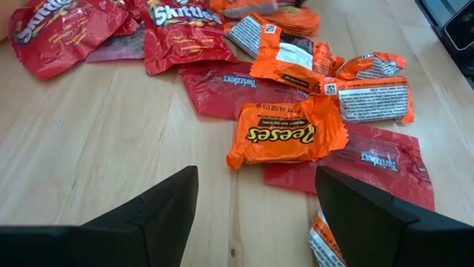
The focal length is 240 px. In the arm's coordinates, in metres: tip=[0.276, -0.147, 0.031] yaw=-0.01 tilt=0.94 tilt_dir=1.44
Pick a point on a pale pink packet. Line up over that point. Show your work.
Pale pink packet: pixel (122, 47)
Going straight down, the gripper lands at: (245, 204)
Error right in the picture ≈ -0.100 m
Error up in the picture ≈ 0.120 m
Picture right, in the arm's axes = (cos(yaw), sin(yaw)) = (cos(-0.01), sin(-0.01)) = (1.000, -0.010)
Picture up, in the arm's axes = (-sin(yaw), cos(yaw)) = (0.010, 1.000)
Move = error right × picture right + error up × picture up = -0.100 × (1.000, -0.010) + 0.120 × (0.010, 1.000) = (-0.099, 0.121) m
New position = tip + move = (0.276, -0.147) + (-0.099, 0.121) = (0.177, -0.026) m
Distance to move = √((-0.099)² + 0.121²) = 0.156 m
Lined up already (within 0.02 m)? 0.156 ≥ 0.02, so no
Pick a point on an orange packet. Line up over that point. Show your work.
Orange packet: pixel (286, 132)
Going straight down, the gripper lands at: (245, 204)
Error right in the picture ≈ 0.024 m
Error up in the picture ≈ 0.042 m
Picture right, in the arm's axes = (cos(yaw), sin(yaw)) = (cos(-0.01), sin(-0.01)) = (1.000, -0.010)
Picture up, in the arm's axes = (-sin(yaw), cos(yaw)) = (0.010, 1.000)
Move = error right × picture right + error up × picture up = 0.024 × (1.000, -0.010) + 0.042 × (0.010, 1.000) = (0.024, 0.042) m
New position = tip + move = (0.276, -0.147) + (0.024, 0.042) = (0.300, -0.105) m
Distance to move = √(0.024² + 0.042²) = 0.048 m
Lined up already (within 0.02 m)? 0.048 ≥ 0.02, so no
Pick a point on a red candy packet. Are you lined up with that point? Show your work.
Red candy packet: pixel (379, 159)
Going straight down, the gripper lands at: (245, 204)
Error right in the picture ≈ 0.090 m
Error up in the picture ≈ 0.032 m
Picture right, in the arm's axes = (cos(yaw), sin(yaw)) = (cos(-0.01), sin(-0.01)) = (1.000, -0.010)
Picture up, in the arm's axes = (-sin(yaw), cos(yaw)) = (0.010, 1.000)
Move = error right × picture right + error up × picture up = 0.090 × (1.000, -0.010) + 0.032 × (0.010, 1.000) = (0.090, 0.031) m
New position = tip + move = (0.276, -0.147) + (0.090, 0.031) = (0.366, -0.116) m
Distance to move = √(0.090² + 0.031²) = 0.095 m
Lined up (within 0.02 m)? 0.095 ≥ 0.02, so no
